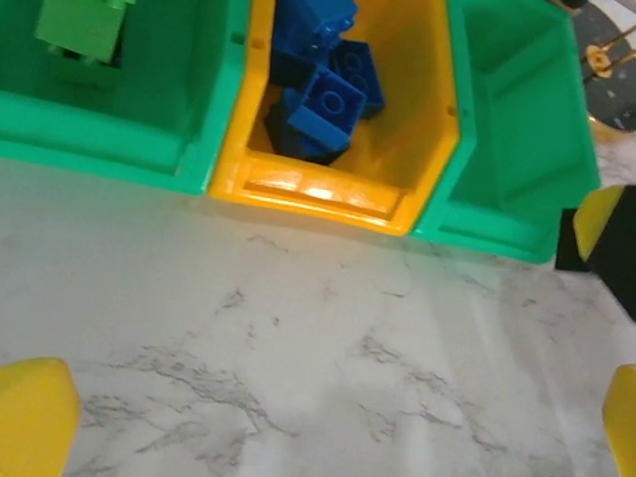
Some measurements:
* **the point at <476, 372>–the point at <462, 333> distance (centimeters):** 2.7
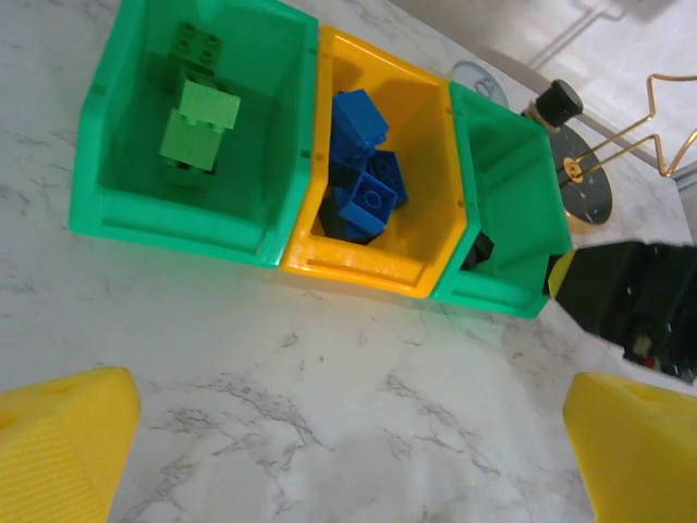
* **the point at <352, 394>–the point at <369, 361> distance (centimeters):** 2.9
